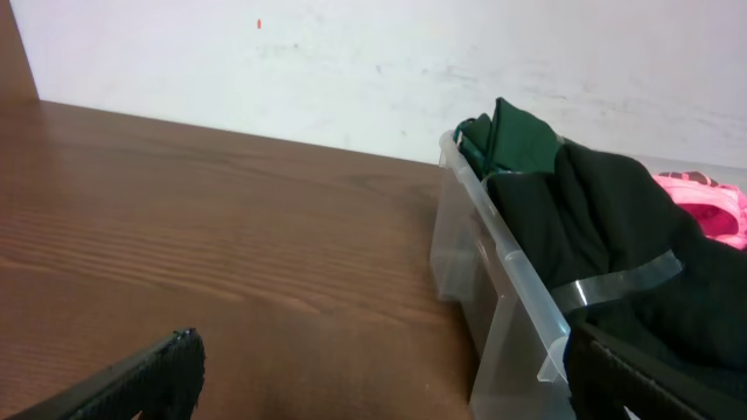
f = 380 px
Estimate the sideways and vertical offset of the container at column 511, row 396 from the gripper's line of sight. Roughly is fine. right by 0.08 m; down by 0.12 m
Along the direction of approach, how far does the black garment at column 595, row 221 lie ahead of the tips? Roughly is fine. about 0.10 m
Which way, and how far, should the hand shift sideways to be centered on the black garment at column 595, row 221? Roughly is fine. right by 0.12 m
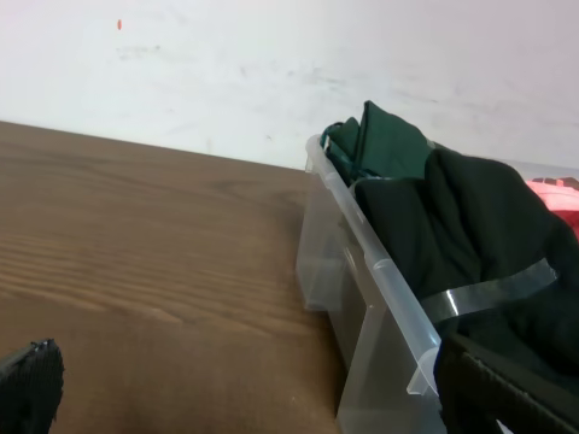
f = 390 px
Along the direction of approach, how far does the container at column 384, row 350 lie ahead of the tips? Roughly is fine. about 0.08 m
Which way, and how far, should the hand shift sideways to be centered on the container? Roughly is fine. right by 0.08 m
